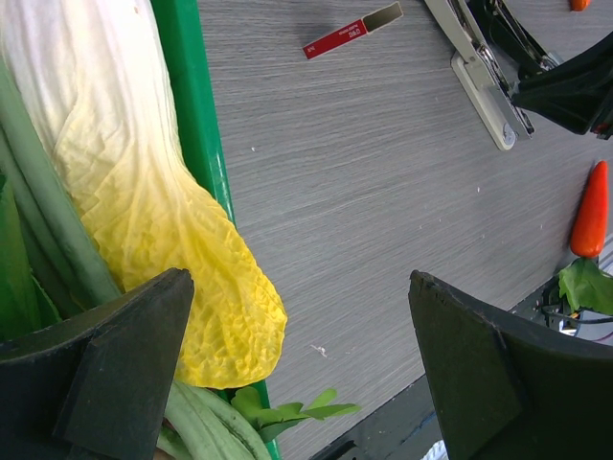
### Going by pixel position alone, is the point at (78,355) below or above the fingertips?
Below.

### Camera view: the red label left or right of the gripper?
Right.

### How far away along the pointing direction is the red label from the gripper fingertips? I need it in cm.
18.2 centimeters.

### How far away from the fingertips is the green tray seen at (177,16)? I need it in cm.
14.4 centimeters.

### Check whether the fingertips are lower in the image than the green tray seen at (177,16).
Yes.

